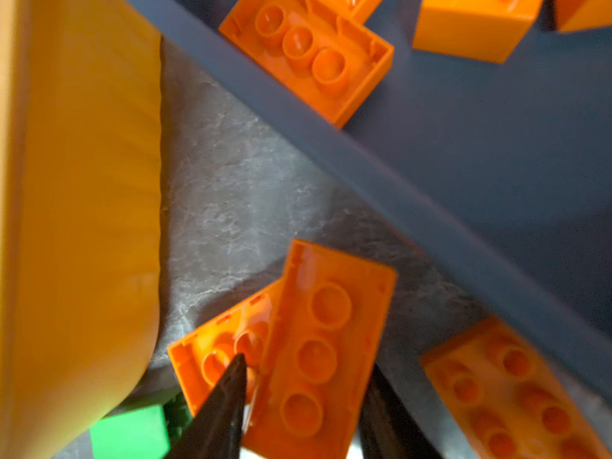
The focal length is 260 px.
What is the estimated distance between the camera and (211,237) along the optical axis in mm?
116

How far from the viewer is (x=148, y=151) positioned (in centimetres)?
10.8

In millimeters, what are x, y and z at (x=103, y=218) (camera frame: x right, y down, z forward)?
(-66, -3, 81)

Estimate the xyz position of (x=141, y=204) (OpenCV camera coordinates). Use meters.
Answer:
(-0.066, -0.009, 0.102)

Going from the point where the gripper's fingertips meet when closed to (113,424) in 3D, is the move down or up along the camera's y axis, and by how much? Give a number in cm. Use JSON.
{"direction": "down", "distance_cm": 2.5}

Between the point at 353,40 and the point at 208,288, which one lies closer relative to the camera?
the point at 353,40

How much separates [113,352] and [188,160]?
0.08 m

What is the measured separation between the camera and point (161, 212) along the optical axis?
0.402ft

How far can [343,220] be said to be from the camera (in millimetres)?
105

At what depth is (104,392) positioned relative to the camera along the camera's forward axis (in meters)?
0.09

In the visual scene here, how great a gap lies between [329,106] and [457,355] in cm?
9.1

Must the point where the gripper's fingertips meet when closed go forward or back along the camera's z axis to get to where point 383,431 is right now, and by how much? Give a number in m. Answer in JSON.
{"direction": "back", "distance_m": 0.028}

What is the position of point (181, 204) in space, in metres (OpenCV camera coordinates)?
(-0.060, -0.011, 0.121)

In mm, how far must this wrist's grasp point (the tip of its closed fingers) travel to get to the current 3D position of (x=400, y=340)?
40

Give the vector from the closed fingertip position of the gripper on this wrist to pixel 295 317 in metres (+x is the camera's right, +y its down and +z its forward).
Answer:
(0.000, -0.022, -0.013)

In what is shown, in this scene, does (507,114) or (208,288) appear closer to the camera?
(507,114)

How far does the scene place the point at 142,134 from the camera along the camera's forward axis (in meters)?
0.10

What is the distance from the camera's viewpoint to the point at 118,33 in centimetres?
9.0

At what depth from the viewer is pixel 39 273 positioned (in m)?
0.06

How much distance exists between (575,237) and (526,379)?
0.148ft

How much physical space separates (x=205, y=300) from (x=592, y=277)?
0.14 metres

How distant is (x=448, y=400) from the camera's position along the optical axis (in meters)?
0.09

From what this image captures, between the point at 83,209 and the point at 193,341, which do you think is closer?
the point at 83,209

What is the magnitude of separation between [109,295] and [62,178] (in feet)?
0.12
